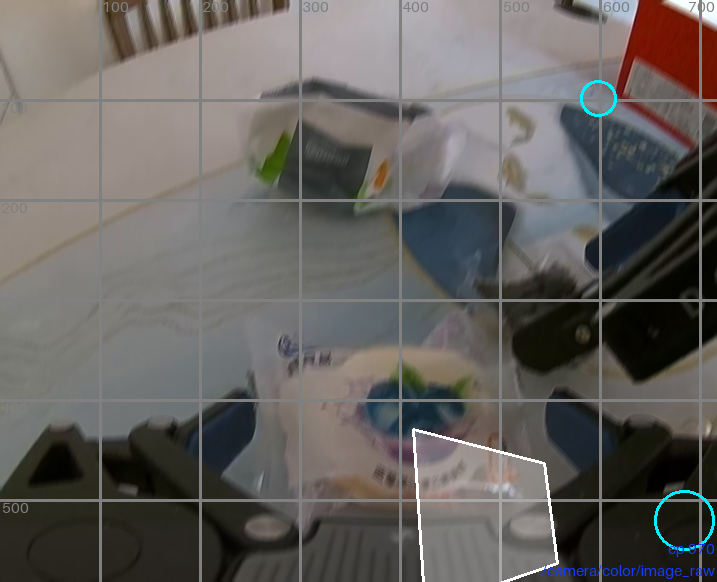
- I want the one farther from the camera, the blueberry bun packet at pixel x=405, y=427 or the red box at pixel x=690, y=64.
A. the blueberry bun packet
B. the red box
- B
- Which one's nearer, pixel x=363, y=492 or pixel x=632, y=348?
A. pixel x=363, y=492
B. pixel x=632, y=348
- B
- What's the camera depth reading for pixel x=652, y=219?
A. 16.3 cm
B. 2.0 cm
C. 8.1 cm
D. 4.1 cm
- A
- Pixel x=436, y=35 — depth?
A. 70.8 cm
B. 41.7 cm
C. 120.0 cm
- B
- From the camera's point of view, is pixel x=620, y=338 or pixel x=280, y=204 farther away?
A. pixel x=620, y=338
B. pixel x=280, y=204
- B
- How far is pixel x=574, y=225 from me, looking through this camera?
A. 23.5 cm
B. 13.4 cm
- A
